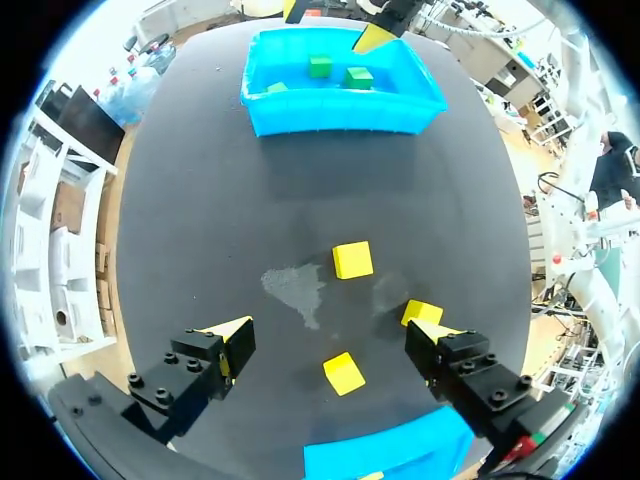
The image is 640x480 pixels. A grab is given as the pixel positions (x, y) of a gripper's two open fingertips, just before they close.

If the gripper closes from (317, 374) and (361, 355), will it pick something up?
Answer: Yes

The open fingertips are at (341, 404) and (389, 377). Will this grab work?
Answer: No

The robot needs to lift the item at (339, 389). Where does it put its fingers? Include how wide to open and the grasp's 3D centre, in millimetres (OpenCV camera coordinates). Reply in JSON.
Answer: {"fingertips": [[320, 380], [363, 359]], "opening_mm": 52, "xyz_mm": [13, 134, 195]}

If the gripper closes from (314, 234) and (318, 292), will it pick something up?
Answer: No

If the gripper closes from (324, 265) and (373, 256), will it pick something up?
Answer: Yes

